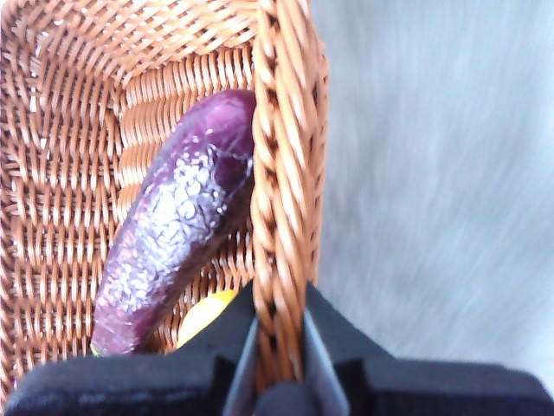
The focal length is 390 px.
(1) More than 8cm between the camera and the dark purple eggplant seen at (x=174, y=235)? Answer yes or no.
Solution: Yes.
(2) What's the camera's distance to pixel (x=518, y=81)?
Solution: 18cm.
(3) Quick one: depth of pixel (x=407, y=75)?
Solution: 21cm.
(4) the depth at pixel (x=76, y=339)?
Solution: 24cm.
